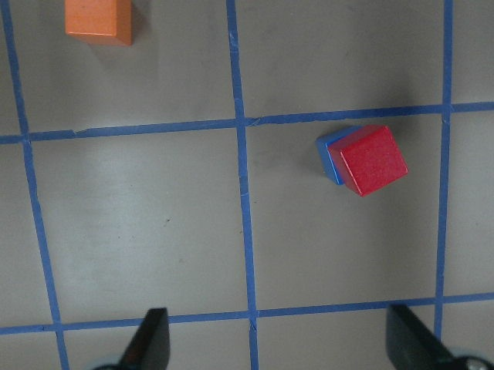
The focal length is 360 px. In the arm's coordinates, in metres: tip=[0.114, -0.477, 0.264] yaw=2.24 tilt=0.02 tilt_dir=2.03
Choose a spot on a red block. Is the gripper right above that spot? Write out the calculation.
Red block: pixel (369, 162)
Going straight down, the gripper lands at: (255, 207)
Error right in the picture ≈ 0.102 m
Error up in the picture ≈ 0.057 m
Picture right, in the arm's axes = (cos(yaw), sin(yaw)) = (cos(2.24), sin(2.24)) = (-0.620, 0.784)
Picture up, in the arm's axes = (-sin(yaw), cos(yaw)) = (-0.784, -0.620)
Move = error right · picture right + error up · picture up = 0.102 · (-0.620, 0.784) + 0.057 · (-0.784, -0.620) = (-0.108, 0.045) m
New position = tip + move = (0.114, -0.477) + (-0.108, 0.045) = (0.006, -0.432) m
Distance to move = √((-0.108)² + 0.045²) = 0.117 m
Lined up (within 0.02 m)? 0.117 ≥ 0.02, so no
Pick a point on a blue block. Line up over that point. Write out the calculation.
Blue block: pixel (326, 140)
Going straight down, the gripper lands at: (255, 207)
Error right in the picture ≈ 0.076 m
Error up in the picture ≈ 0.078 m
Picture right, in the arm's axes = (cos(yaw), sin(yaw)) = (cos(2.24), sin(2.24)) = (-0.620, 0.784)
Picture up, in the arm's axes = (-sin(yaw), cos(yaw)) = (-0.784, -0.620)
Move = error right · picture right + error up · picture up = 0.076 · (-0.620, 0.784) + 0.078 · (-0.784, -0.620) = (-0.108, 0.011) m
New position = tip + move = (0.114, -0.477) + (-0.108, 0.011) = (0.006, -0.466) m
Distance to move = √((-0.108)² + 0.011²) = 0.109 m
Lined up before the move (within 0.02 m)? 0.109 ≥ 0.02, so no
